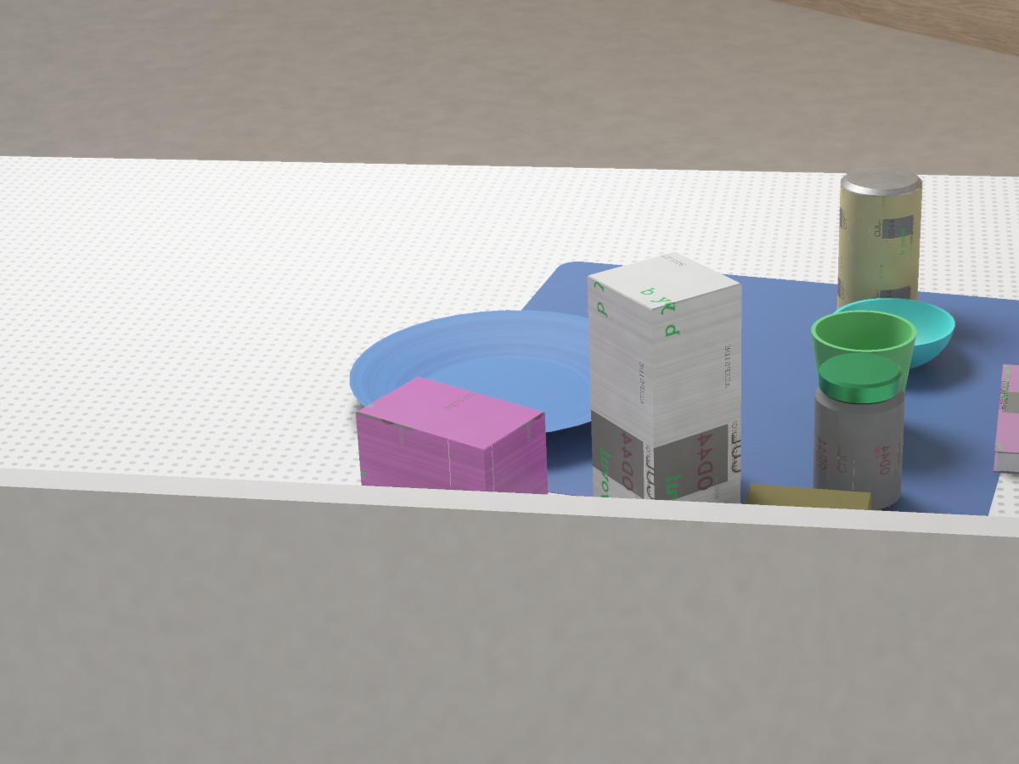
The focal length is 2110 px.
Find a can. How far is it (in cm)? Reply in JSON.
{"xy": [879, 234], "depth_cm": 169.8}
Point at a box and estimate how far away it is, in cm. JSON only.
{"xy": [666, 381], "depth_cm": 134.4}
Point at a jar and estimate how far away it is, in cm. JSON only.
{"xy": [859, 427], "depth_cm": 141.6}
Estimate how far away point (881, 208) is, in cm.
168.9
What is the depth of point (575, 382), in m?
1.657
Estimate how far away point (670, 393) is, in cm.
134.9
